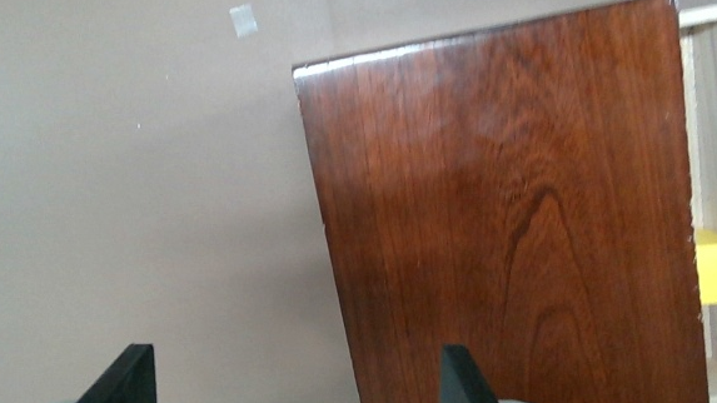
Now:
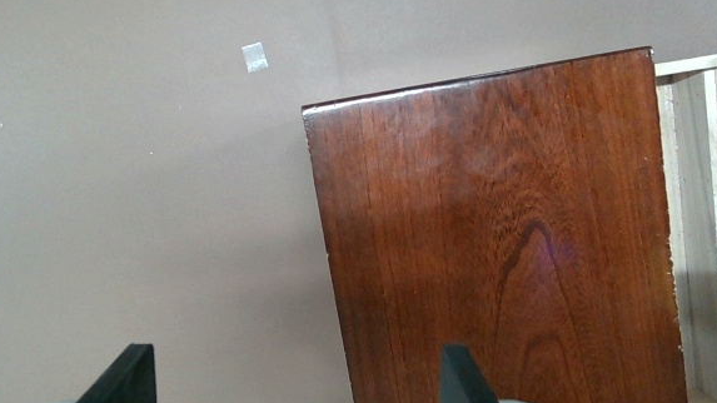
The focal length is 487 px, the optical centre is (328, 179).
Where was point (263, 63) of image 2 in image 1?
[253, 26]
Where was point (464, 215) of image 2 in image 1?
[470, 182]
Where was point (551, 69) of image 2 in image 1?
[564, 20]
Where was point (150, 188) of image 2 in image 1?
[140, 162]
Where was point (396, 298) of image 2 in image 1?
[398, 271]
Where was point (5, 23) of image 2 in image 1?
out of view
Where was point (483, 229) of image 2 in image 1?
[491, 196]
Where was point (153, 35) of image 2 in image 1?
out of view
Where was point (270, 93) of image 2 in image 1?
[262, 58]
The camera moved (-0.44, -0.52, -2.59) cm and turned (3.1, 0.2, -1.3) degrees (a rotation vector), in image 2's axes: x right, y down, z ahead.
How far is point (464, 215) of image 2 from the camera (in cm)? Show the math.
In image 1: (470, 182)
Lens distortion: small
With the camera's turn undone = (470, 182) rotated by (-3.1, -0.2, 1.3) degrees = (468, 212)
Parallax in x = 468 − 464 = 4 px, too small to triangulate
Depth by eye ≈ 35.9 cm
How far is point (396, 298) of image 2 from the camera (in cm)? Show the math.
In image 1: (398, 271)
Lens distortion: small
With the camera's turn undone = (398, 271) rotated by (-3.1, -0.2, 1.3) degrees = (395, 300)
Parallax in y = 300 − 298 = 2 px, too small to triangulate
Depth by eye ≈ 36.7 cm
